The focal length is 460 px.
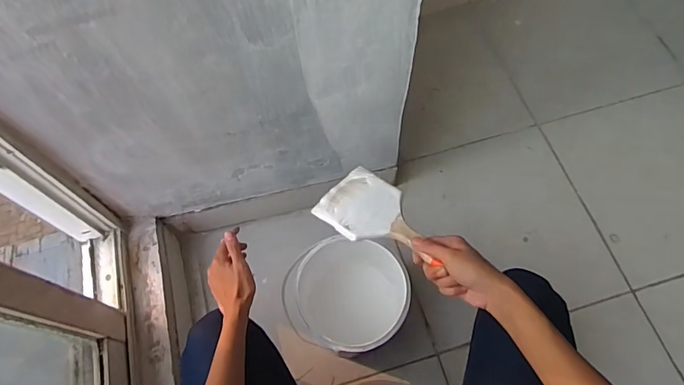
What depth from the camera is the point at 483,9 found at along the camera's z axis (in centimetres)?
116.5

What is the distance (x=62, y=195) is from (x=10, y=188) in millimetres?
67

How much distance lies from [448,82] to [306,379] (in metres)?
0.727

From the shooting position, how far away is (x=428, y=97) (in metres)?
1.081

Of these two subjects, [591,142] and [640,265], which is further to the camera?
[591,142]

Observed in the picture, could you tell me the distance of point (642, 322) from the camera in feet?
2.793

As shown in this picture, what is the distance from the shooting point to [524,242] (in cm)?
93.1

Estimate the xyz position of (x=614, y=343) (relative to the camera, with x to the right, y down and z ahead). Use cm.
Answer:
(50.5, 28.1, 84.8)

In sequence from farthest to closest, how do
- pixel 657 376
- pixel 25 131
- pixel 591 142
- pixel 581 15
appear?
pixel 581 15 > pixel 591 142 > pixel 657 376 > pixel 25 131

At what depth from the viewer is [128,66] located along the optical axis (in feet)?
1.717

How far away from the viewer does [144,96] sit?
56.9 cm

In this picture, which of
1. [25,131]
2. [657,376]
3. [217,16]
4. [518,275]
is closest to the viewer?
[217,16]

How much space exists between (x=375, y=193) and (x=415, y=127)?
475mm

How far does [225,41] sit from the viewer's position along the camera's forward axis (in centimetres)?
52.5

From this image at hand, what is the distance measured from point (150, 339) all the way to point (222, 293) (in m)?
0.195

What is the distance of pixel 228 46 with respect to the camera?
1.747 ft

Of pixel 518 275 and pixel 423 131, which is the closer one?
pixel 518 275

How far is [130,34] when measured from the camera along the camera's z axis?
19.13 inches

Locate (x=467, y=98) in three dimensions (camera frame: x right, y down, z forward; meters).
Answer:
(0.294, -0.221, 1.072)

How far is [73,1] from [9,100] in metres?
0.168

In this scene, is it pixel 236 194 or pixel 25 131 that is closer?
pixel 25 131

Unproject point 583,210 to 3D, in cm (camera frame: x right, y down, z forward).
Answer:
(50.0, 3.6, 94.9)

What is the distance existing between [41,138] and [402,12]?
486mm
